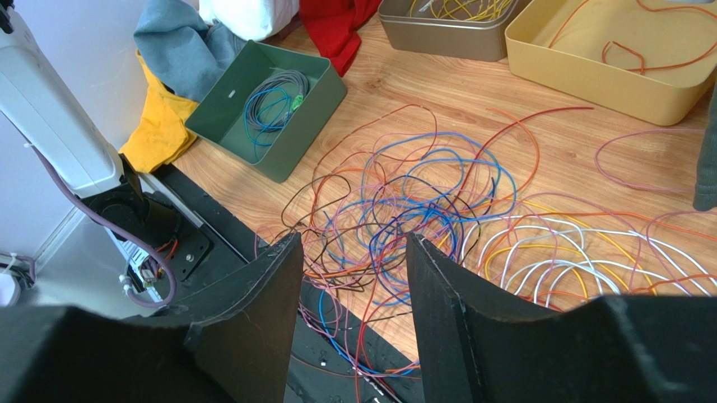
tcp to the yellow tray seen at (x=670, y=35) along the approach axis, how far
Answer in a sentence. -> The forward distance from the fingertips along the tool axis to the yellow tray seen at (x=670, y=35) is 11.3 in.
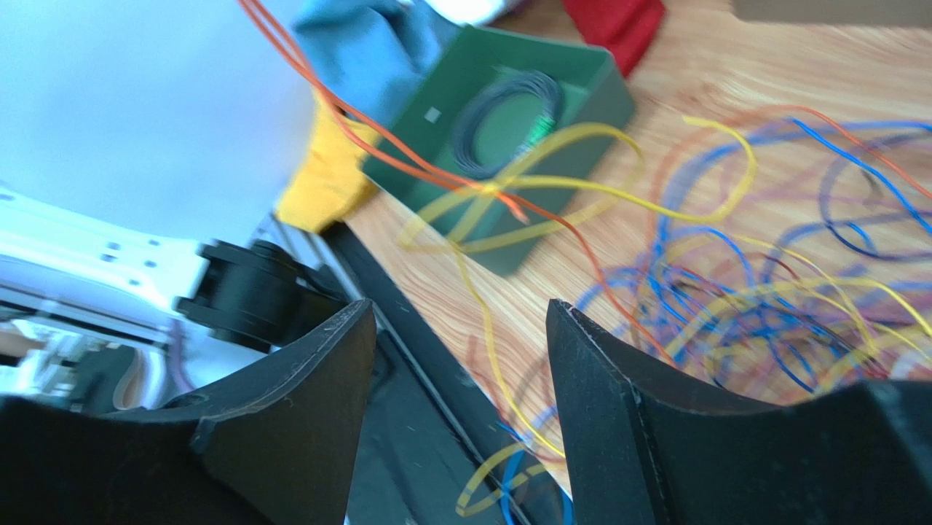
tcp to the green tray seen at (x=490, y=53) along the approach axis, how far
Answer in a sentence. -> The forward distance from the fingertips along the tool axis to the green tray seen at (x=490, y=53) is 15.6 in.
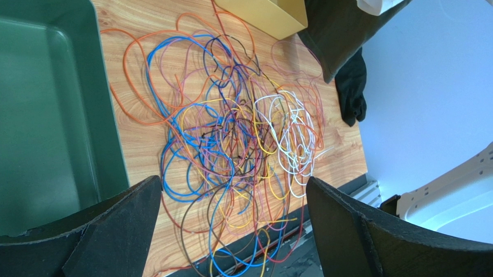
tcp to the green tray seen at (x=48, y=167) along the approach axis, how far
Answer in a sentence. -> The forward distance from the fingertips along the tool axis to the green tray seen at (x=48, y=167) is 1.8 in.
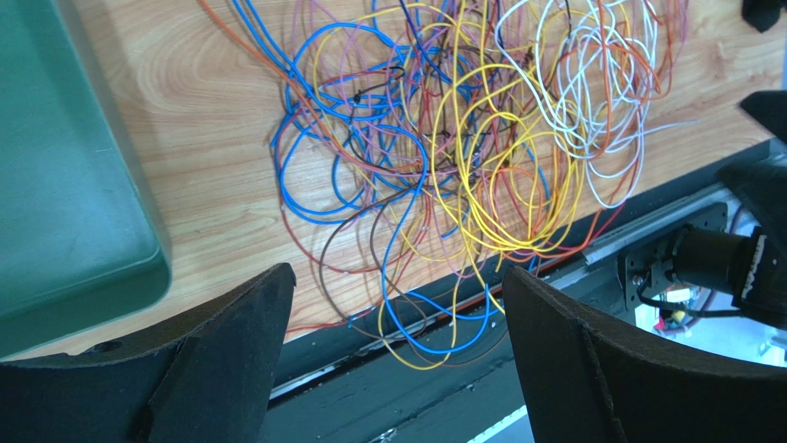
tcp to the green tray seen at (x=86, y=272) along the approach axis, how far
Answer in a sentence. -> The forward distance from the fingertips along the tool axis to the green tray seen at (x=86, y=272) is 1.1 in.
